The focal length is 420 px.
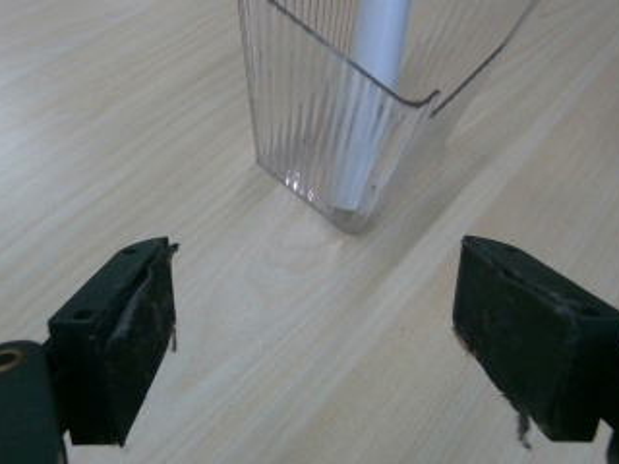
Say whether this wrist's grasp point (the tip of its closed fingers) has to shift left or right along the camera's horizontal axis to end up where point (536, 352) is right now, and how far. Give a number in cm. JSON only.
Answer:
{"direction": "right", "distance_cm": 3.8}

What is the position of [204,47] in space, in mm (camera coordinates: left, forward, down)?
(78, 305, -136)

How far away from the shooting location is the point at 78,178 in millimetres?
240

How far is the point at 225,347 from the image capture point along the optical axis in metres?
0.204

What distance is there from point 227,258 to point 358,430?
0.107 meters

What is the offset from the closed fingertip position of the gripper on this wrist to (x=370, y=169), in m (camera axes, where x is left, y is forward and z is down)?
(-0.024, 0.069, -0.035)

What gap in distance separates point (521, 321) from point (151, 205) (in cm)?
20.7

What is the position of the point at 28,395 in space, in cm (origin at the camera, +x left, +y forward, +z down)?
(3.8, 5.4, 2.2)

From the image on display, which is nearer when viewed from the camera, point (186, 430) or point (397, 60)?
point (186, 430)

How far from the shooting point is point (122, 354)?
0.071 meters

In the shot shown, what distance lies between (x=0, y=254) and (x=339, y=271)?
0.182 meters

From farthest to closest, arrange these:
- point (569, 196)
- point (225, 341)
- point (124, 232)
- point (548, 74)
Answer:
point (548, 74) → point (569, 196) → point (124, 232) → point (225, 341)

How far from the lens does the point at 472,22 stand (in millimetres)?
214

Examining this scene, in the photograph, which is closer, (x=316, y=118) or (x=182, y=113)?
(x=316, y=118)

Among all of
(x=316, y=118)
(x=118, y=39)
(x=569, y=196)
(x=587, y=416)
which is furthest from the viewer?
(x=118, y=39)

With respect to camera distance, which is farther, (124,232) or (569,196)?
(569,196)

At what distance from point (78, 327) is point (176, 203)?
0.184 m

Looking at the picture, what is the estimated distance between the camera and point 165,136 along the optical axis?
0.859ft

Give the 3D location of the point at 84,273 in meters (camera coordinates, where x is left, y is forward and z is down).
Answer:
(0.119, 0.213, 0.022)

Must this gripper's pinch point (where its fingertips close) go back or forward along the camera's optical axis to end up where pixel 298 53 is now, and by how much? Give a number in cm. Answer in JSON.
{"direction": "forward", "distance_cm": 4.6}

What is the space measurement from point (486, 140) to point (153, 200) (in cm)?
21.8

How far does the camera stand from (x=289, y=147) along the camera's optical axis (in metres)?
0.216

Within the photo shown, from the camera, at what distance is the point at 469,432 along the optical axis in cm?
19.7

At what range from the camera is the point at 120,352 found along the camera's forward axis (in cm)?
7.0

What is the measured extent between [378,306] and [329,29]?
15.4cm

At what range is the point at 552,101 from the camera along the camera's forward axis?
1.021ft

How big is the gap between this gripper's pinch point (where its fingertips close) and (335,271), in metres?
0.117
